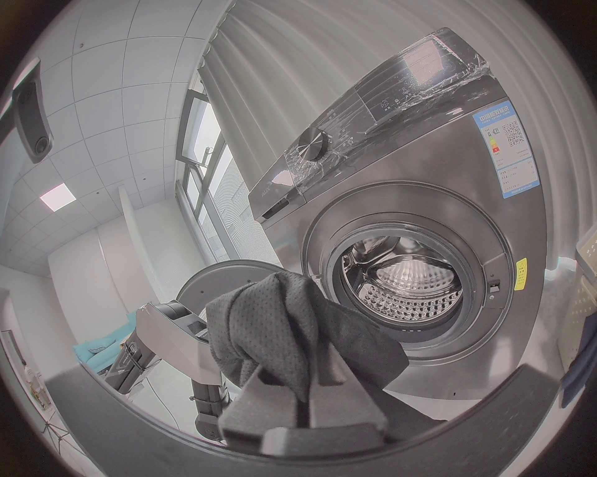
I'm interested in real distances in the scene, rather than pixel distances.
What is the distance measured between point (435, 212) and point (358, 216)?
0.411 ft

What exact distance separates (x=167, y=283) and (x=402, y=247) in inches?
153.83

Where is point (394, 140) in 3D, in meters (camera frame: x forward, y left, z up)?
(0.176, -0.126, 0.129)

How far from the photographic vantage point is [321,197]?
295mm

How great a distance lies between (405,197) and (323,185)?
0.138 meters

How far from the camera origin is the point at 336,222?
1.010 ft

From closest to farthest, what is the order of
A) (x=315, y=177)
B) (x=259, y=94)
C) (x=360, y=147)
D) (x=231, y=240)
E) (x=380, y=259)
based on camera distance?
(x=360, y=147)
(x=315, y=177)
(x=380, y=259)
(x=259, y=94)
(x=231, y=240)

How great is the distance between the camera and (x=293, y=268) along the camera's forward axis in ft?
1.507

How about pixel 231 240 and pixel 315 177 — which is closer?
pixel 315 177

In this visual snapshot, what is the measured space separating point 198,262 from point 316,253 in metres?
3.754

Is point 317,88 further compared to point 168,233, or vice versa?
point 168,233

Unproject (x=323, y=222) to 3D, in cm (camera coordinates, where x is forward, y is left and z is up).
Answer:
(32.7, -4.8, 3.0)

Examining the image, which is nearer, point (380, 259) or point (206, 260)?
point (380, 259)

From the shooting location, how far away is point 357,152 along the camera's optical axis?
0.707ft

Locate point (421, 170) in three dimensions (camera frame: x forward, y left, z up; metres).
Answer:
(0.172, -0.159, 0.089)

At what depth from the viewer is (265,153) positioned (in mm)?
989

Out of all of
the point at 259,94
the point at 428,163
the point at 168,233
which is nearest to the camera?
the point at 428,163

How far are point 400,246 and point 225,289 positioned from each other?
0.554 meters

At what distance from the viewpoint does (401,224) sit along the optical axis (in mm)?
223

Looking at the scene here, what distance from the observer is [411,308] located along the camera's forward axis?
1.333 ft

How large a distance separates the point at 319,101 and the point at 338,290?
2.778ft

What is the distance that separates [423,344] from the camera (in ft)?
0.852

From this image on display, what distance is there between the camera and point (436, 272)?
44.6cm
